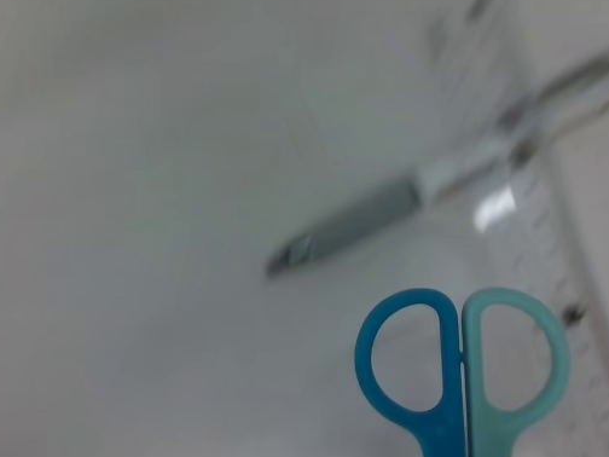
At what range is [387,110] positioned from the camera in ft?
0.82

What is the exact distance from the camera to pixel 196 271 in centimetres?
24.3

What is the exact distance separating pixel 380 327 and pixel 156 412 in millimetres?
76

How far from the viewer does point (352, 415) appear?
0.756 feet

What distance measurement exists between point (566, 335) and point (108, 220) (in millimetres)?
153

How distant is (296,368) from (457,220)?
2.78 inches

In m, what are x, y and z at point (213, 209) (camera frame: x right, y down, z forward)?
(-0.031, -0.006, 0.247)

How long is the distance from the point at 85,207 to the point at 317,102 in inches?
3.45

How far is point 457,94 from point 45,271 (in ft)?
0.50

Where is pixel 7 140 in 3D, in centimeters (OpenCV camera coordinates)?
(-10.5, -3.1, 25.8)

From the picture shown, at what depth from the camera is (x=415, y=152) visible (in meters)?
0.24

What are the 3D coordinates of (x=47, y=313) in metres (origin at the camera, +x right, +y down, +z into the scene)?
(-0.086, 0.028, 0.244)

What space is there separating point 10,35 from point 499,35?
0.17 m

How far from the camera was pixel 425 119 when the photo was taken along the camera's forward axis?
24.7cm

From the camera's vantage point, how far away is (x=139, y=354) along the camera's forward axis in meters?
0.24

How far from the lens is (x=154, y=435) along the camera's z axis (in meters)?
0.23

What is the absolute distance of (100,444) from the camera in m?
0.23

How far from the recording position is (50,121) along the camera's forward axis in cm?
25.8
